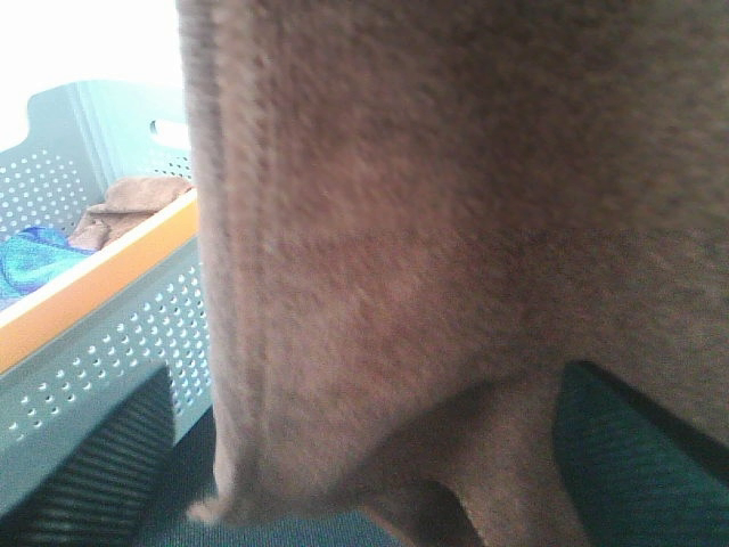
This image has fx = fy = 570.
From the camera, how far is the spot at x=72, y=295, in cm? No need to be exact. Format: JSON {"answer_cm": 26}
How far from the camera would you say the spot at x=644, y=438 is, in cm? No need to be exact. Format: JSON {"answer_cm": 9}
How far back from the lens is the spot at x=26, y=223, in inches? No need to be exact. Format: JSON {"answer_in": 17}
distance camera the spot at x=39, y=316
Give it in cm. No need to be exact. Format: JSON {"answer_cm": 24}
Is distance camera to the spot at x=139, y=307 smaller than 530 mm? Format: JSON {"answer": true}
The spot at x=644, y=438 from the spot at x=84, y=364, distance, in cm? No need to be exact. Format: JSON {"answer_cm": 27}
